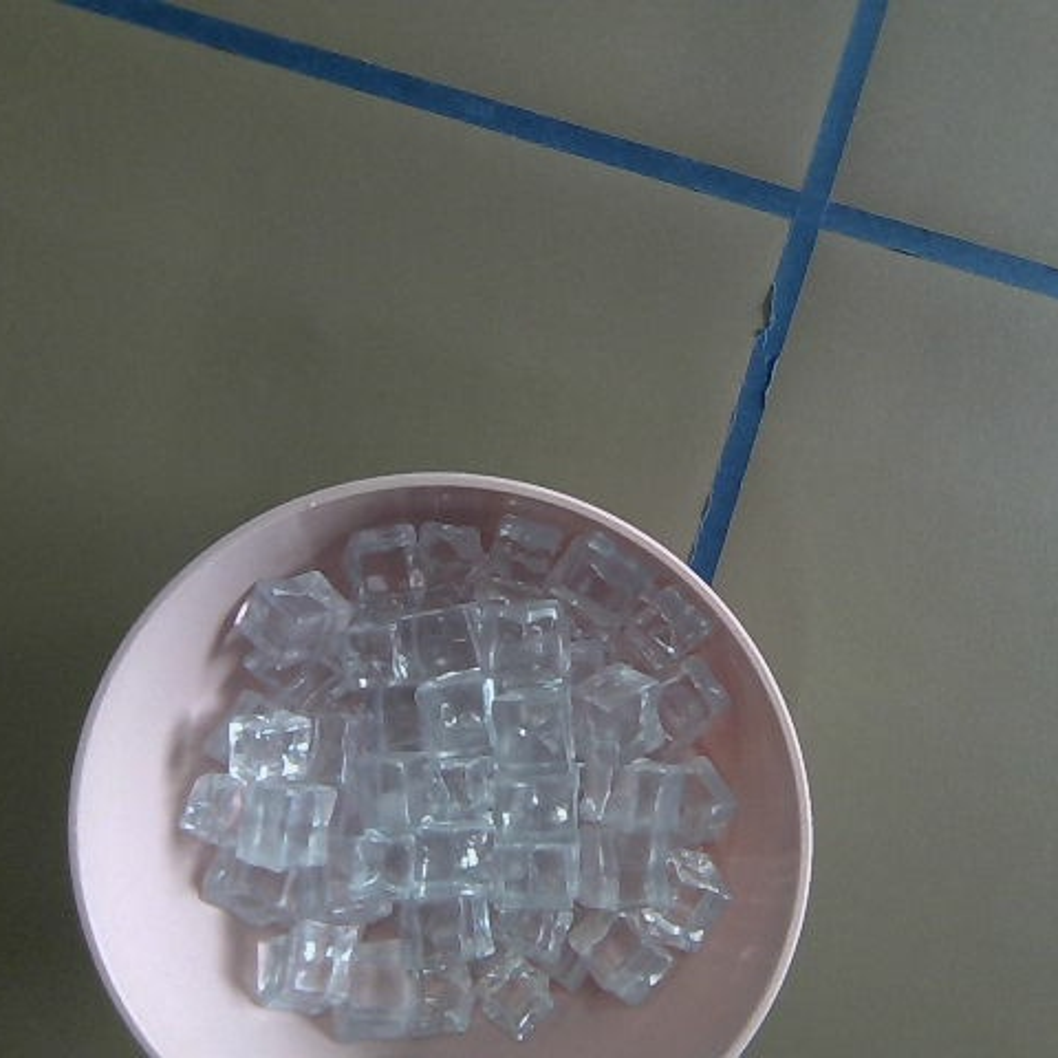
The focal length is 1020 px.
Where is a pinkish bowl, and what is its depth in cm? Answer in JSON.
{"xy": [168, 953], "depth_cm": 30.2}
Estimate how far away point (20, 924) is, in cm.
38.0
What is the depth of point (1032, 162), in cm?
36.0
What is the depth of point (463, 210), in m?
0.362
